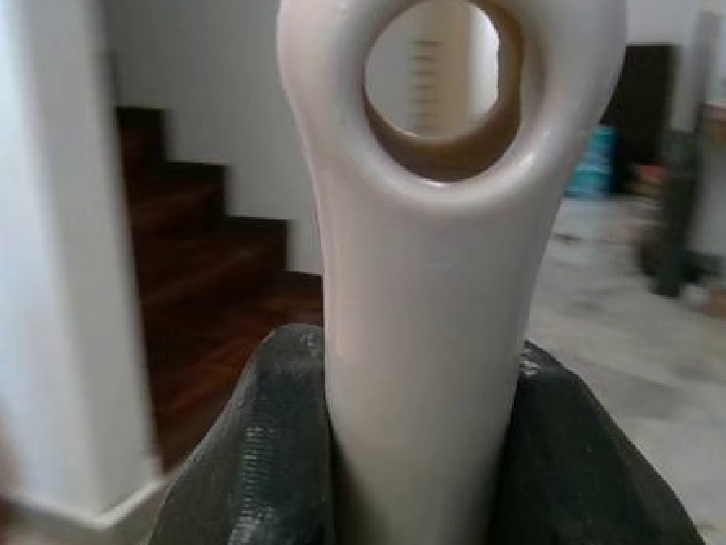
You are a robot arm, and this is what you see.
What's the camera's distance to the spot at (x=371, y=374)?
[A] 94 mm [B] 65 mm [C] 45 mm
[B]
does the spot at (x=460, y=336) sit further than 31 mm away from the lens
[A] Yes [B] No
[A]
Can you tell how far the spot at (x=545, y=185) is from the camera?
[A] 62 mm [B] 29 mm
[A]
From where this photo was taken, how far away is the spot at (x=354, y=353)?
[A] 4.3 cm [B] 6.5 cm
[B]
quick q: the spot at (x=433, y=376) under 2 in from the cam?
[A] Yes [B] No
[B]
